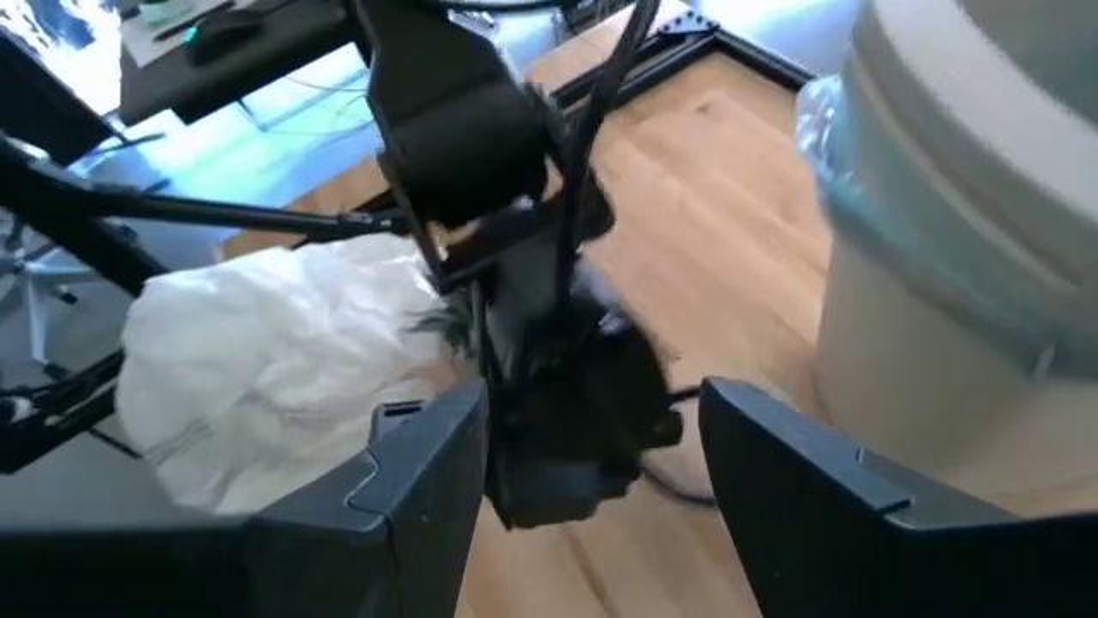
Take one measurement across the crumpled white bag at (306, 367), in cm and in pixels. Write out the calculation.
Actual span ~ 28.9 cm
Edge pixels: (119, 416), (442, 333)
Apparent span = sqrt((442 - 119)**2 + (416 - 333)**2) = 333 px
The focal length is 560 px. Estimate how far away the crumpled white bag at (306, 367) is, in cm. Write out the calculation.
Depth = focal length * actual span / apparent span = 560 * 28.9 / 333 = 48.6 cm
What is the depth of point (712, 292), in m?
0.531
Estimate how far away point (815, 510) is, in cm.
6.9
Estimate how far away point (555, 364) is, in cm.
19.7
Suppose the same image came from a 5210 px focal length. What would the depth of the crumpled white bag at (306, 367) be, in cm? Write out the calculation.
Depth = focal length * actual span / apparent span = 5210 * 28.9 / 333 = 452.2 cm
